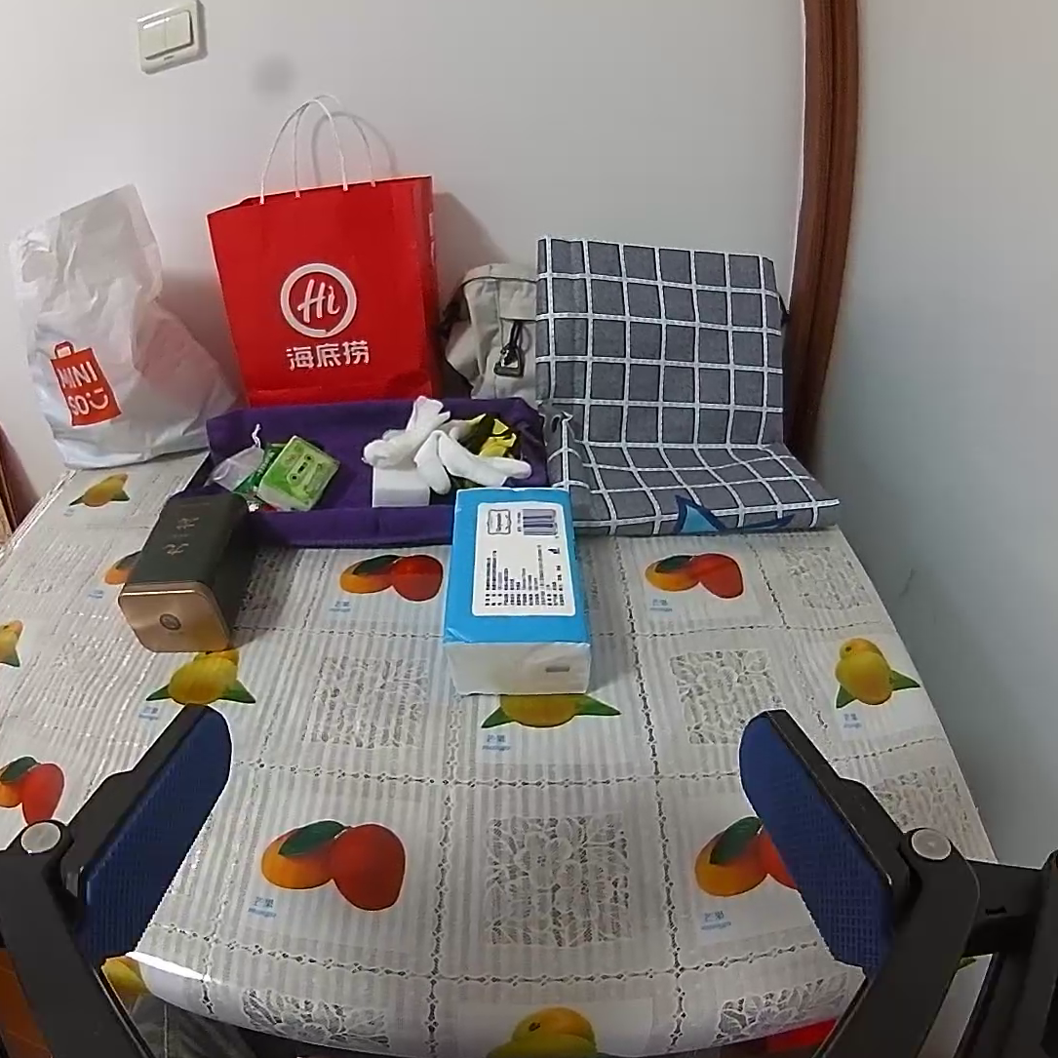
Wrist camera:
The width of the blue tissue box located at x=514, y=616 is 0.087 m.
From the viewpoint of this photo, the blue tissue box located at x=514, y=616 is 0.366 m away.
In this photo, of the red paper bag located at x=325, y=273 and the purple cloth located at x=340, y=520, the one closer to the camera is the purple cloth.
